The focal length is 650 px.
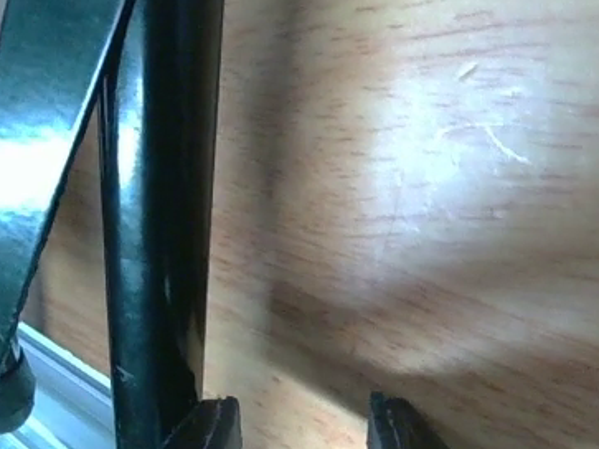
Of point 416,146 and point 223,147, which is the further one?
point 223,147

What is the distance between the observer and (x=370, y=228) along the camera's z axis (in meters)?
0.084

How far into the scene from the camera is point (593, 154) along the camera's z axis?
6.3 centimetres

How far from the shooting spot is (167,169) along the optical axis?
0.075 metres

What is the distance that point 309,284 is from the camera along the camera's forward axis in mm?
96

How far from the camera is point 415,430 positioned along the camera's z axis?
0.079 m

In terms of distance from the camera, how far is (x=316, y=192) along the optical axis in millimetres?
88

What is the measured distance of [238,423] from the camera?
3.76 inches

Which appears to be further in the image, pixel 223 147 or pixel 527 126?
pixel 223 147

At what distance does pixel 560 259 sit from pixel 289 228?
3.9 centimetres

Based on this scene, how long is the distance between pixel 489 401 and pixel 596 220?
0.098ft

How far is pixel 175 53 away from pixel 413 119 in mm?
27

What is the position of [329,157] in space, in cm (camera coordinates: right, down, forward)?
(0.4, -0.9, 8.4)

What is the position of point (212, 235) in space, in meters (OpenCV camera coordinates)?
(-0.014, 0.002, 0.107)

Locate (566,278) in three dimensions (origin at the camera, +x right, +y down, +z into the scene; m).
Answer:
(0.029, 0.006, 0.070)

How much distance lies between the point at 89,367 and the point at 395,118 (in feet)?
0.374

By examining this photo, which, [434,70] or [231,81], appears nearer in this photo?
[434,70]

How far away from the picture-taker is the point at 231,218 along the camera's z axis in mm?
102

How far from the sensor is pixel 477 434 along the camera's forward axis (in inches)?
3.41

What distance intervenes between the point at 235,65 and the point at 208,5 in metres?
0.021
